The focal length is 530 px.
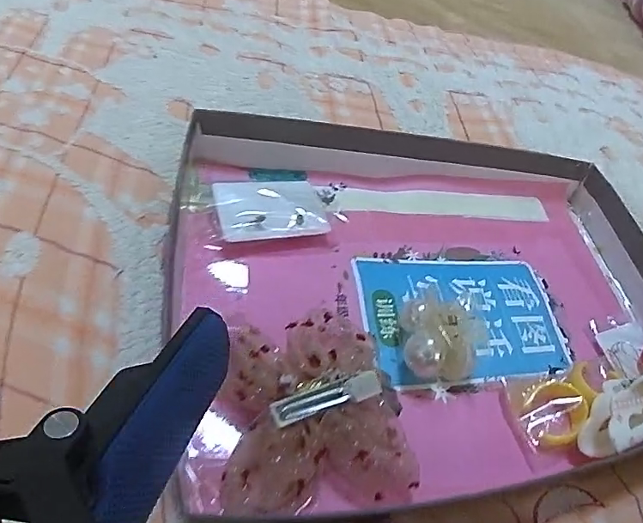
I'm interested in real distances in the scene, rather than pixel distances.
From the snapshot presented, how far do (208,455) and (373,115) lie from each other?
0.290 meters

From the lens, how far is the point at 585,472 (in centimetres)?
23.7

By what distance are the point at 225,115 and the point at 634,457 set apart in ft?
1.012

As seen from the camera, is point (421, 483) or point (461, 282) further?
point (461, 282)

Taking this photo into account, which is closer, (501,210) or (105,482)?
(105,482)

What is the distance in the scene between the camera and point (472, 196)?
1.192ft

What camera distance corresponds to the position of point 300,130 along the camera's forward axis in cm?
32.0

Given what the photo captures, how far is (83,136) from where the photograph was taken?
0.312 meters

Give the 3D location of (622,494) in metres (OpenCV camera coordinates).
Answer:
(0.148, 0.132, 0.229)

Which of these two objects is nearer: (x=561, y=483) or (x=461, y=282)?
(x=561, y=483)

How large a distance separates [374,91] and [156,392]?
0.382m

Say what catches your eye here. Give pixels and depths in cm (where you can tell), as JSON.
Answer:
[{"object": "small white earring card", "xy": [270, 208], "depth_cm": 29.2}, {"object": "pink bow clip", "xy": [313, 422], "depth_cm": 20.8}, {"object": "yellow ring bag", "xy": [546, 392]}, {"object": "shallow brown box", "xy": [622, 216], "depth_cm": 34.2}]

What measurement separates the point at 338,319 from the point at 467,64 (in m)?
0.367

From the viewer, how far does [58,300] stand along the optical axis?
0.238 meters

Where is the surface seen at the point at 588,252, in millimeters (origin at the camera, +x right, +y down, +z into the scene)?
(195, -2, 355)

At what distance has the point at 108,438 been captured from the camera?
77 millimetres

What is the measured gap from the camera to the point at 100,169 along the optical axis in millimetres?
300

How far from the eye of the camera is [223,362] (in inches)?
4.76
